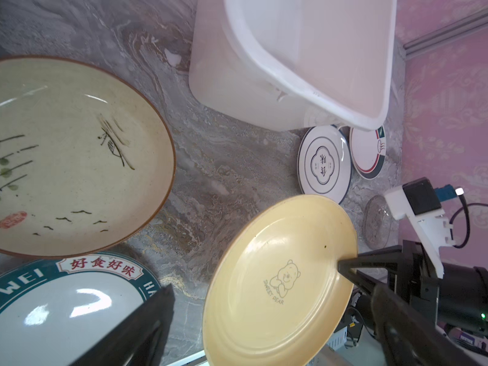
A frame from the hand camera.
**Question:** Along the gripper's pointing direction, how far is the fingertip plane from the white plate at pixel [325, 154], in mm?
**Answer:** 371 mm

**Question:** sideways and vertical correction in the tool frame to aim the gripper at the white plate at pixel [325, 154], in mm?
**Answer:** right: 122 mm / down: 71 mm

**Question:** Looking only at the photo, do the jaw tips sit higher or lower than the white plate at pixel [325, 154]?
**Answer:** lower

